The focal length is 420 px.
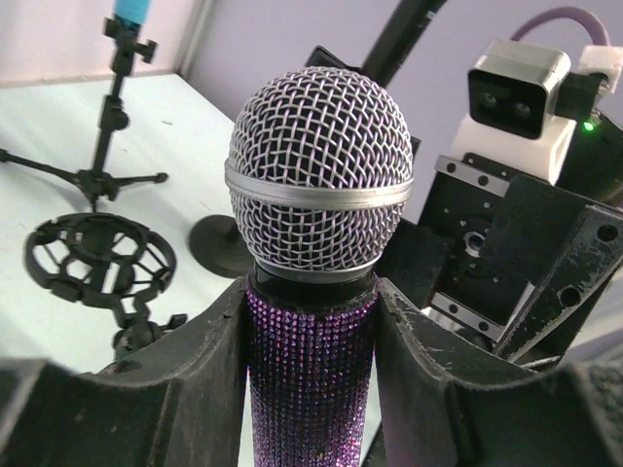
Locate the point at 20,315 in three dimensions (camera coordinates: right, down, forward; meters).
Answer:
(-0.282, 0.080, 0.409)

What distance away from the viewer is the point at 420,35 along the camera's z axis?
400 millimetres

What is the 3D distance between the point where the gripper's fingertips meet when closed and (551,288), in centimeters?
11.5

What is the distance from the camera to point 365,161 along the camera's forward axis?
0.095 metres

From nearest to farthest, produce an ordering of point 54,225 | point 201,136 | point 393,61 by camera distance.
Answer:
point 54,225
point 393,61
point 201,136

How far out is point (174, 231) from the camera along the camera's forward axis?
0.583 metres

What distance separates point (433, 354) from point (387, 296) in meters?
0.040

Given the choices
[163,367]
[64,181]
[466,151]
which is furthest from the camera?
[64,181]

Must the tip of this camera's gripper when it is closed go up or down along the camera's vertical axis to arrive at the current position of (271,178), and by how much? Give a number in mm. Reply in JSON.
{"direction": "up", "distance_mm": 32}

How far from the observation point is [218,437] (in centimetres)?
9.3

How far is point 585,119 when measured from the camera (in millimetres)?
201

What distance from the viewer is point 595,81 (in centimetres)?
19.0

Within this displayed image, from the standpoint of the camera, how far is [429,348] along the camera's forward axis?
0.276 feet

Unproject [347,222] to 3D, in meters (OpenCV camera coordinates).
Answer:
(0.008, -0.003, 0.098)

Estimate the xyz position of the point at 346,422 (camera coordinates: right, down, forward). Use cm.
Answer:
(1.0, 5.7, 12.5)

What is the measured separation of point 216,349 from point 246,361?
3.8 centimetres

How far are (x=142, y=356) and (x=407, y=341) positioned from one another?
0.179 ft

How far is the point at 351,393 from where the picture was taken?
0.122 metres

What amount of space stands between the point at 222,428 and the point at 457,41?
0.731m

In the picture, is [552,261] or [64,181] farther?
[64,181]

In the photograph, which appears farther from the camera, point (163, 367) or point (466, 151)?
point (466, 151)

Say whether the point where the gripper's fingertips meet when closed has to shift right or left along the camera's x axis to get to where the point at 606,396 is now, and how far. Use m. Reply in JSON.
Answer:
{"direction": "right", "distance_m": 0.023}

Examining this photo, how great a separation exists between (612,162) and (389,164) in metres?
0.221

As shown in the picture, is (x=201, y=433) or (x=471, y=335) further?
(x=471, y=335)

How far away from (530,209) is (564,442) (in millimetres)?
194

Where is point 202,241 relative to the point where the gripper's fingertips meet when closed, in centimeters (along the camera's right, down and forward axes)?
(-15.1, -0.8, 43.1)

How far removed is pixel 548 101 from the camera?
7.68 inches
